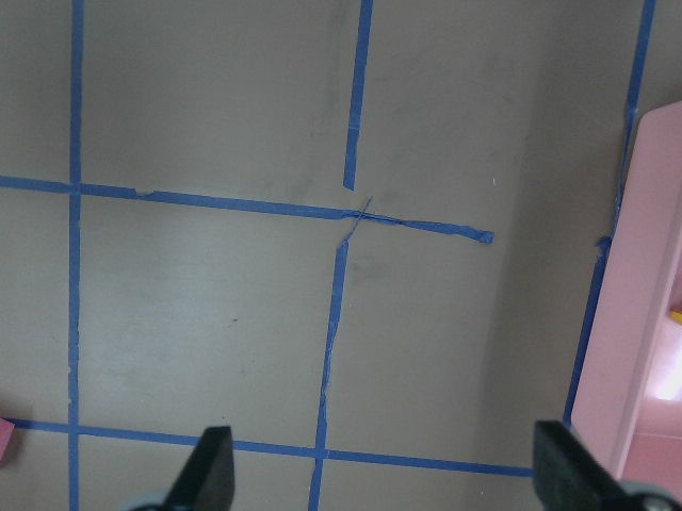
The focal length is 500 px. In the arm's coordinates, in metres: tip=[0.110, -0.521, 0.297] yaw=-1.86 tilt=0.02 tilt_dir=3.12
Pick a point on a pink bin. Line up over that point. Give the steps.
Pink bin: pixel (629, 399)
Going straight down, the gripper lands at: (357, 281)
Offset right in the picture ~ 0.205 m
Offset up in the picture ~ -0.081 m
Picture right, in the arm's axes = (cos(yaw), sin(yaw)) = (cos(-1.86), sin(-1.86)) = (-0.285, -0.958)
Picture up, in the arm's axes = (-sin(yaw), cos(yaw)) = (0.958, -0.285)
Move = offset right * picture right + offset up * picture up = 0.205 * (-0.285, -0.958) + (-0.081) * (0.958, -0.285) = (-0.136, -0.173) m
Goal = tip + move = (0.110, -0.521) + (-0.136, -0.173) = (-0.026, -0.694) m
Length of the move = sqrt((-0.136)**2 + (-0.173)**2) = 0.220 m
Lined up before moving (within 0.02 m)? 0.220 >= 0.02, so no
